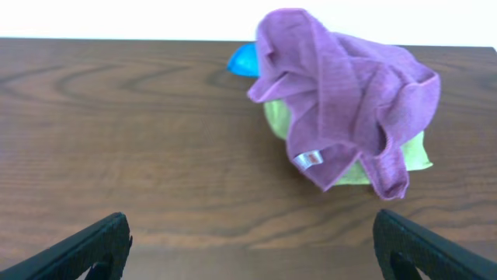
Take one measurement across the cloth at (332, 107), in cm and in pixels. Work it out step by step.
Physical size ≈ 19.2 cm
Edge pixels: (258, 78), (411, 138)
Size in pixels = sqrt((411 - 258)^2 + (138 - 78)^2) = 164 px
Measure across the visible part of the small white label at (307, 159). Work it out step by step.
Physical size ≈ 3.2 cm
Edge pixels: (297, 164), (320, 155)
Size in pixels = sqrt((320 - 297)^2 + (164 - 155)^2) = 25 px
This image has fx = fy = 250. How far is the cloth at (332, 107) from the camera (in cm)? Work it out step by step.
Distance from the camera = focal length * physical size / size in pixels = 250 * 19.2 / 164 = 29.3 cm
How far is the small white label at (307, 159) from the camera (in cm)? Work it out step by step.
Distance from the camera = focal length * physical size / size in pixels = 250 * 3.2 / 25 = 32.0 cm
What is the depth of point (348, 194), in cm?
33.5
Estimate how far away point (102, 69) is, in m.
0.411
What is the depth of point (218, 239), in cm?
30.2
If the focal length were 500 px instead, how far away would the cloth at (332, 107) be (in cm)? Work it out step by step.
Distance from the camera = focal length * physical size / size in pixels = 500 * 19.2 / 164 = 58.5 cm
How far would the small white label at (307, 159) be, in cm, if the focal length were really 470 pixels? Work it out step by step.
Distance from the camera = focal length * physical size / size in pixels = 470 * 3.2 / 25 = 60.2 cm
